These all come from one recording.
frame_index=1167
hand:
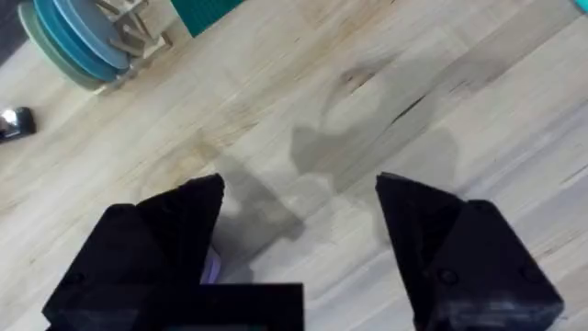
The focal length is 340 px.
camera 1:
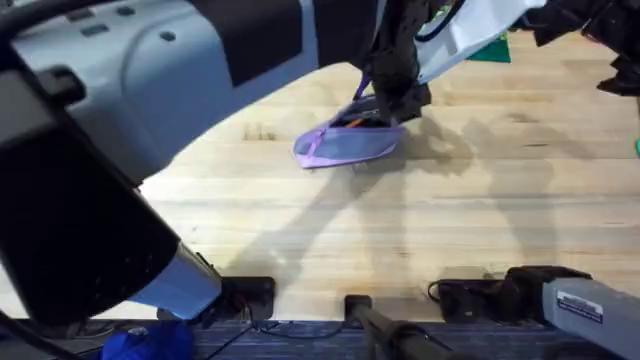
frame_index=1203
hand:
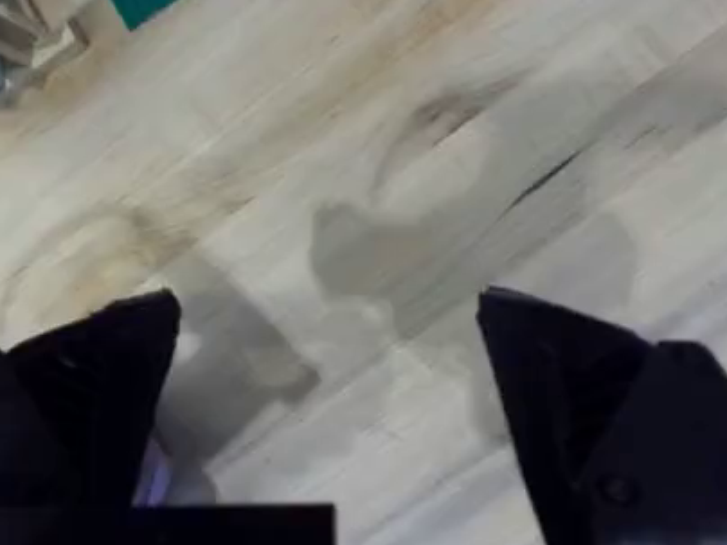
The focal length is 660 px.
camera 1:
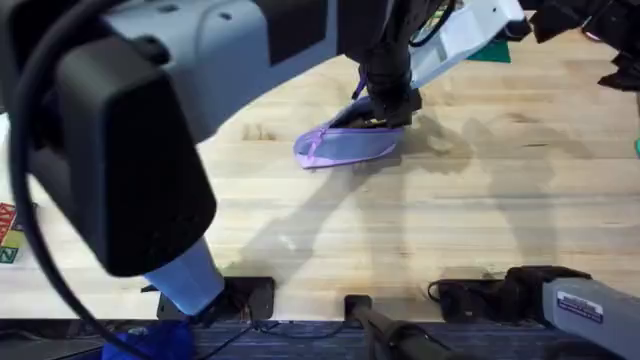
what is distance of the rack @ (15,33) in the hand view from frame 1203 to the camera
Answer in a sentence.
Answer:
I'd estimate 43.2 cm.
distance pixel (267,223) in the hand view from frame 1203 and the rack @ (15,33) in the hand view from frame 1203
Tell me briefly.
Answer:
Looks like 21.6 cm.
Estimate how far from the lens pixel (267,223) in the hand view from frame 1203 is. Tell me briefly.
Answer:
43.6 cm or so.
